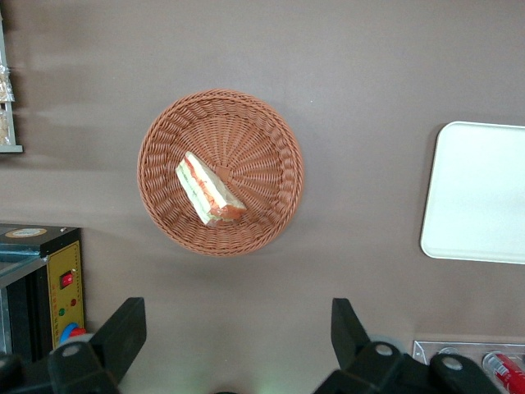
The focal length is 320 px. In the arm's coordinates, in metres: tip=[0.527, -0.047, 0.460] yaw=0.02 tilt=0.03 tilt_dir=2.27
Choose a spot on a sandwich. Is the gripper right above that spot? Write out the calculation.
Sandwich: at (208, 190)
Spot straight below the gripper: (261, 195)
Gap right in the image ≈ -0.083 m
Gap up in the image ≈ 0.020 m
Image right, in the arm's axes = (cos(yaw), sin(yaw)) = (cos(0.02), sin(0.02)) = (1.000, 0.020)
Image up, in the arm's axes = (-sin(yaw), cos(yaw)) = (-0.020, 1.000)
Move = gap right * image right + gap up * image up = -0.083 * (1.000, 0.020) + 0.020 * (-0.020, 1.000) = (-0.083, 0.018) m
Goal = tip + move = (0.527, -0.047) + (-0.083, 0.018) = (0.444, -0.029) m
Distance to move = sqrt((-0.083)^2 + 0.018^2) = 0.085 m
Lined up (within 0.02 m)? 0.085 >= 0.02, so no
